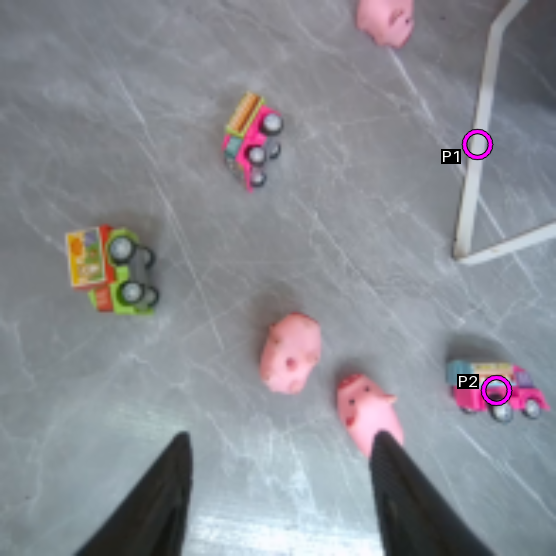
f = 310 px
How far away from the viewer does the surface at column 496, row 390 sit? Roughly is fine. 8 inches
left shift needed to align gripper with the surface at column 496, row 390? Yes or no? no
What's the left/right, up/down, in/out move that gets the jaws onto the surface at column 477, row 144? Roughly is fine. right 6 inches, up 2 inches and forward 8 inches
